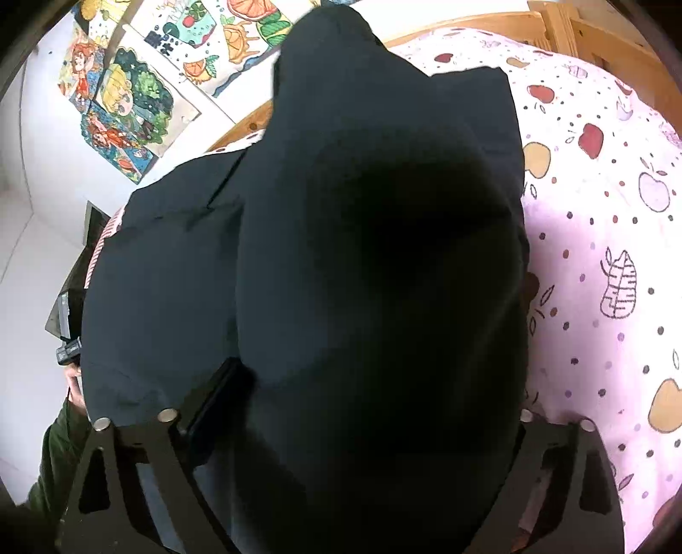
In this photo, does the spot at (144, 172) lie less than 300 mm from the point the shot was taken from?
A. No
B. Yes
A
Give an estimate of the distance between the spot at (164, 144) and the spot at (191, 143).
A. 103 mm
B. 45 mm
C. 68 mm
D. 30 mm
A
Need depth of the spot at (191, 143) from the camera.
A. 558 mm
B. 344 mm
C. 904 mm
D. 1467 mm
A
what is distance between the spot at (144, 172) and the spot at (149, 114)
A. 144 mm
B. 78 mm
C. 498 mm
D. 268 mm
D
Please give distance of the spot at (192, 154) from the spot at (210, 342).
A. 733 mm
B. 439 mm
A
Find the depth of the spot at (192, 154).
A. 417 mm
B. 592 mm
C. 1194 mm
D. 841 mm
B
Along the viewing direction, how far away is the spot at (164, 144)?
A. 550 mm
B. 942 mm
A
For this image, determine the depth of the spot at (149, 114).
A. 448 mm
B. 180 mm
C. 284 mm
A
